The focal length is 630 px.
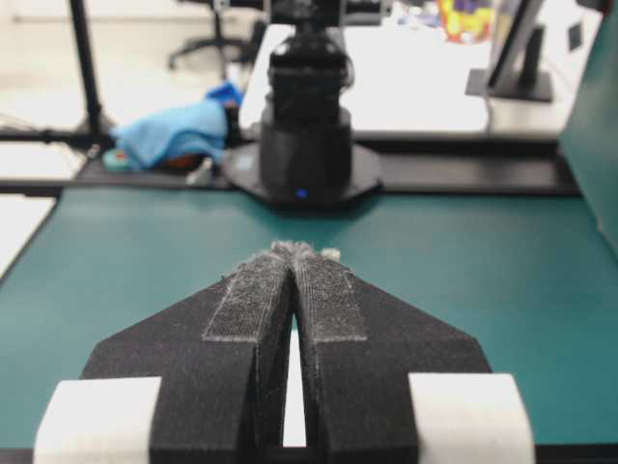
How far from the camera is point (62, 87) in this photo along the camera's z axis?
11.192 ft

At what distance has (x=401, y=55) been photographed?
1456 millimetres

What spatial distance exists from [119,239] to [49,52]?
3.76 m

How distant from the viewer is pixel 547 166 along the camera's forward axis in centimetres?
92.1

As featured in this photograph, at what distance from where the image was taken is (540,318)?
616 millimetres

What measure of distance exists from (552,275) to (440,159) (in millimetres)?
310

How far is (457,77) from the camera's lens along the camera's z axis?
131.1 cm

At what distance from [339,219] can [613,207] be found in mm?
318

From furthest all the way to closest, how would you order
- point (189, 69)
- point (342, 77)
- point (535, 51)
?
point (189, 69) > point (535, 51) > point (342, 77)

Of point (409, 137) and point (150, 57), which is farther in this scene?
point (150, 57)

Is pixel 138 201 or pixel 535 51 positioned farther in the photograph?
pixel 535 51

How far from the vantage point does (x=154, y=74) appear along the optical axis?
3460mm

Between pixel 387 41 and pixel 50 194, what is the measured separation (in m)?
1.01

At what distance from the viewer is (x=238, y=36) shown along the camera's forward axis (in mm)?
3836

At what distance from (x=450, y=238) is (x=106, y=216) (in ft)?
1.38

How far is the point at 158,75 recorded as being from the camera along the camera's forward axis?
344.3 cm

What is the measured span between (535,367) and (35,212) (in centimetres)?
61.0

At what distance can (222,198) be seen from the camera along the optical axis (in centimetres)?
82.1

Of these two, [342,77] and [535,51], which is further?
[535,51]

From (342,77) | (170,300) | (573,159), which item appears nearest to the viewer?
(170,300)

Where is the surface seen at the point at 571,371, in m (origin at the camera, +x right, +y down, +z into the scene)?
(0.234, 0.115, 0.553)

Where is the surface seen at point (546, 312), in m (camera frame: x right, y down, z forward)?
(0.240, 0.071, 0.624)

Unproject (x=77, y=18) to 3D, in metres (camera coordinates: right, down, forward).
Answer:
(-0.345, -0.337, 0.952)
